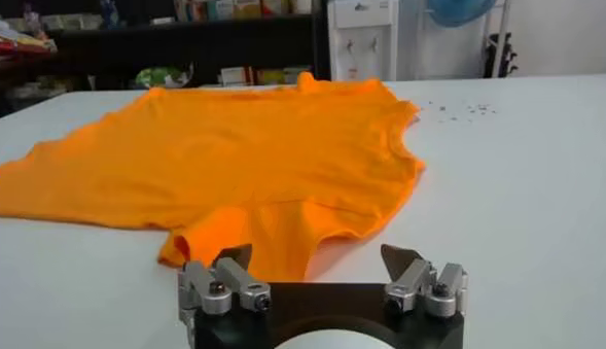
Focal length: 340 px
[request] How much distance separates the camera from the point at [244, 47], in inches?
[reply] 76.6 in or so.
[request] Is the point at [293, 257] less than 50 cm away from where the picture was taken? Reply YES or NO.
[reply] YES
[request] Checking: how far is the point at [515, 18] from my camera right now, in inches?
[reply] Roughly 64.3 in.
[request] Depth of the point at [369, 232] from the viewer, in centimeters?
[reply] About 28.2 cm.
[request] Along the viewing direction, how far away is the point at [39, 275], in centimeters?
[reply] I'd estimate 27.9 cm.
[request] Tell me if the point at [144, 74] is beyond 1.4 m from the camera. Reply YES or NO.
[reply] YES
